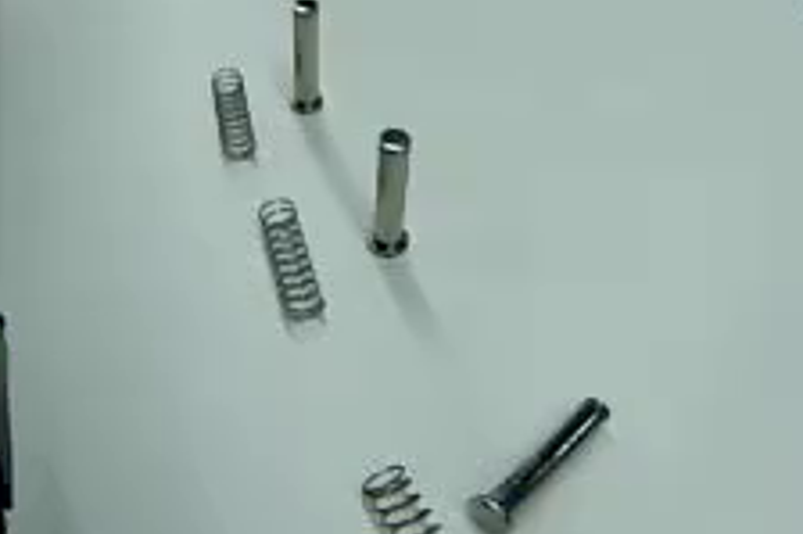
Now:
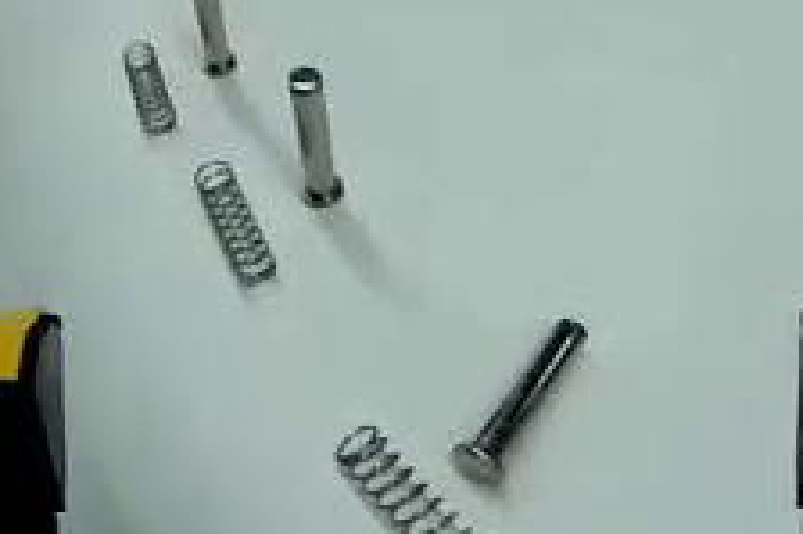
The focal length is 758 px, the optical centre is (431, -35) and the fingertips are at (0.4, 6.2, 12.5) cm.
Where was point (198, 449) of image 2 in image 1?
[229, 464]
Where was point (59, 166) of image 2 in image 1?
[131, 175]
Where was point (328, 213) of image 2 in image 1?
[389, 263]
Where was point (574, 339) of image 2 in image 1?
[597, 416]
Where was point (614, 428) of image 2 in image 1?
[628, 498]
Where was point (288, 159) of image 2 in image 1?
[360, 207]
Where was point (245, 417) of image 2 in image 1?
[278, 443]
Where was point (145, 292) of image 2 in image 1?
[195, 311]
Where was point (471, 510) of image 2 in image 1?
out of view
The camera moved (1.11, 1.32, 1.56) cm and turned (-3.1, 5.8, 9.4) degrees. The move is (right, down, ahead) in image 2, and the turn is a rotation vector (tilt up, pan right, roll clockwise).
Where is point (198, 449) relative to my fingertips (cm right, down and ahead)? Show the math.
Match in image 1: (229, 464)
Lens distortion: too large to triangulate
Depth by eye ≈ 18.3 cm
Right of the camera ≈ -6.9 cm
Down from the camera ≈ 14.3 cm
From the fingertips = (right, down, depth) - fingertips = (-6.9, 14.3, 18.3) - (0.4, 6.2, 12.5) = (-7.3, 8.1, 5.8) cm
Between the fingers? no
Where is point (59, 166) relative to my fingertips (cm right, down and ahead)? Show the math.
Match in image 1: (131, 175)
Lens distortion: too large to triangulate
Depth by eye ≈ 28.3 cm
Right of the camera ≈ -15.6 cm
Down from the camera ≈ 8.4 cm
From the fingertips = (right, down, depth) - fingertips = (-15.6, 8.4, 28.3) - (0.4, 6.2, 12.5) = (-16.0, 2.2, 15.8) cm
Between the fingers? no
